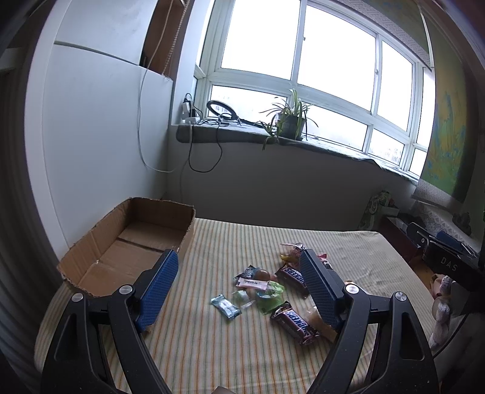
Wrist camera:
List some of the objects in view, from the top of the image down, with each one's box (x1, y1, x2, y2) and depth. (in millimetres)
1. green potted plant: [261, 89, 318, 140]; 744 mm
2. black ring light: [206, 100, 239, 121]; 1280 mm
3. cardboard box: [57, 198, 195, 296]; 331 mm
4. brown snickers bar: [275, 264, 309, 297]; 310 mm
5. green plastic wrapper: [256, 281, 285, 315]; 259 mm
6. brown snickers bar: [270, 301, 320, 346]; 229 mm

